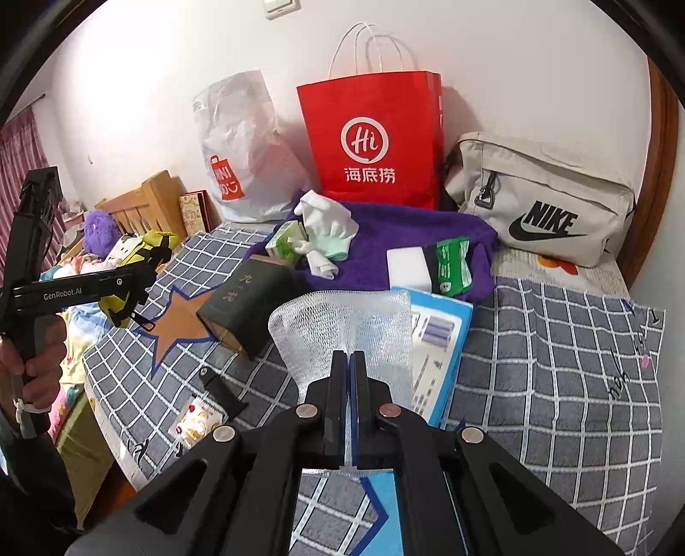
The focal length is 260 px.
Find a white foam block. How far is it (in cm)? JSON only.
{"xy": [407, 269], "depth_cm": 32.2}
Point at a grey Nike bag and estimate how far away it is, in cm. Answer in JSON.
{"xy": [550, 201], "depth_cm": 29.7}
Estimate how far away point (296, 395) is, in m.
0.260
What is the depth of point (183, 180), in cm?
81.2
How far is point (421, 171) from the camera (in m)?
0.390
